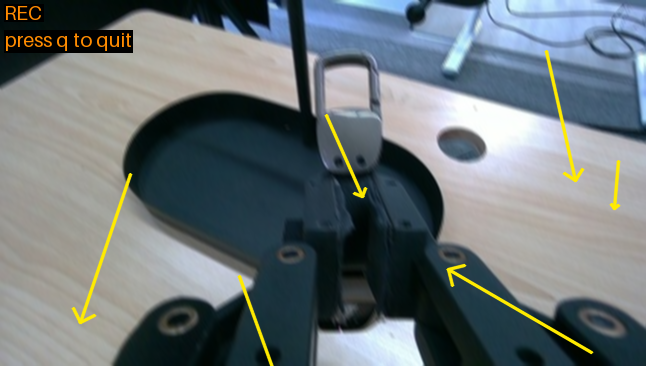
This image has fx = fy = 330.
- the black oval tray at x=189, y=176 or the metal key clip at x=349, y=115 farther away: black oval tray
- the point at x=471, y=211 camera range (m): 0.298
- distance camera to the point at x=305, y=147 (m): 0.346
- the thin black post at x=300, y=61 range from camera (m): 0.261
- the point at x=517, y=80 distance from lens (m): 1.453
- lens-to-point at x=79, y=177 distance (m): 0.328
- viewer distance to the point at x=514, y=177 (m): 0.321
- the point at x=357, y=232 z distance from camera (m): 0.096
